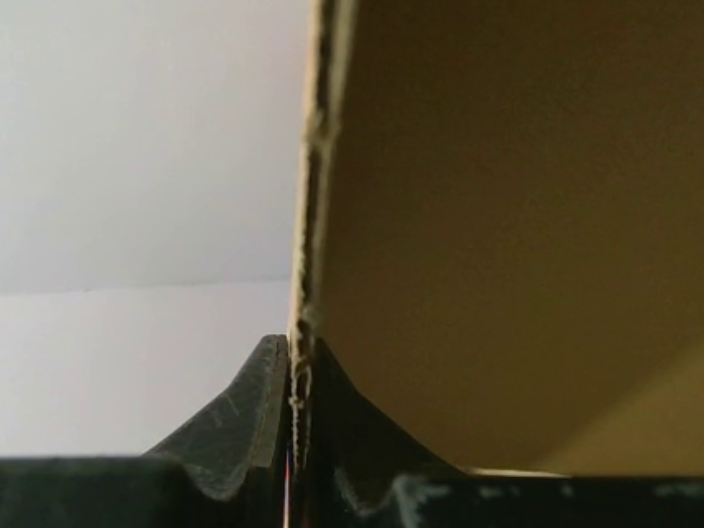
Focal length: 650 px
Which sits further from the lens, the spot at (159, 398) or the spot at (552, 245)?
spot at (159, 398)
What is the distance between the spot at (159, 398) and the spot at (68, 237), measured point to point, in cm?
23.0
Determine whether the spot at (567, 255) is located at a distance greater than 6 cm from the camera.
yes
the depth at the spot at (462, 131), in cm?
12.4
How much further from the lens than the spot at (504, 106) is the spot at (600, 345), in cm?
7.0
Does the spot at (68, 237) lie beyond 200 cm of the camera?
no
